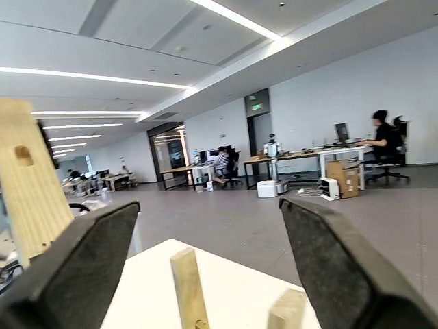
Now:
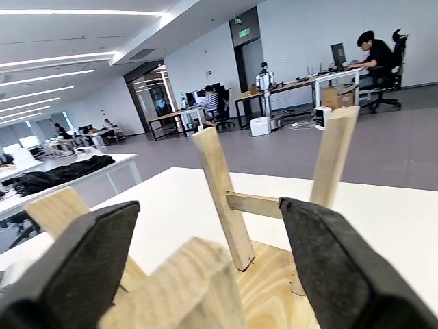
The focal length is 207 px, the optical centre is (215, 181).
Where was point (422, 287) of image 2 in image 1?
out of view
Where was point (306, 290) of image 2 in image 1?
on the gripper
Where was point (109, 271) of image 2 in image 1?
on the gripper
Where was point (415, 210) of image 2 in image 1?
out of view
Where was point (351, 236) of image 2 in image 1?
on the gripper
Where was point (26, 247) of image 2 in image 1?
hidden
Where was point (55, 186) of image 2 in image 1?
hidden
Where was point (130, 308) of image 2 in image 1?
out of view
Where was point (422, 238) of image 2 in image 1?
out of view
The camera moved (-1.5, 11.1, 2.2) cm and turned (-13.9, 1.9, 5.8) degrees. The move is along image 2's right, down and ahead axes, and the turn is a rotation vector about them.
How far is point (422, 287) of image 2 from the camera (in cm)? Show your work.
Same point in image 1: out of view, so can't triangulate
Estimated depth ≈ 24.3 cm
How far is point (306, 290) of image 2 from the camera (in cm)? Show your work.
Same point in image 1: it moves with the camera, so can't triangulate
Estimated depth ≈ 7.8 cm
